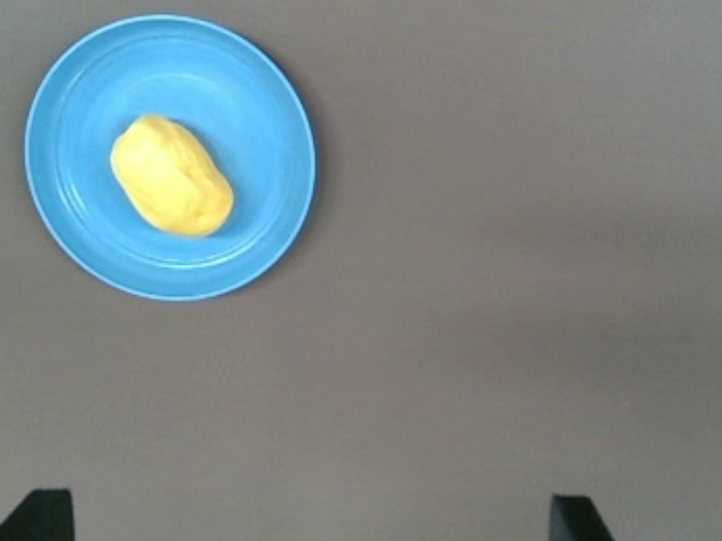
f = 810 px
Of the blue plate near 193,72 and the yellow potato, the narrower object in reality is the yellow potato.
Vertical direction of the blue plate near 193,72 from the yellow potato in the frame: up
